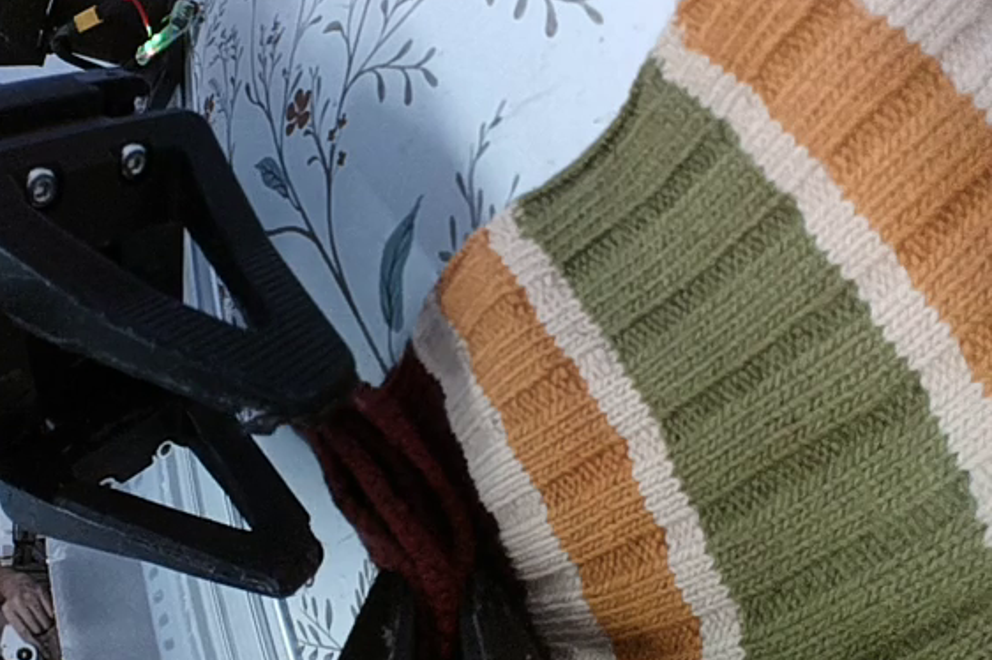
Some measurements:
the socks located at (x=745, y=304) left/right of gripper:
right
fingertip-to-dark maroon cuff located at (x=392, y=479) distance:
0.9 in
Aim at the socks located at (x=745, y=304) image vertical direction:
up
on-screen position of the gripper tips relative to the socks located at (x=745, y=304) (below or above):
below
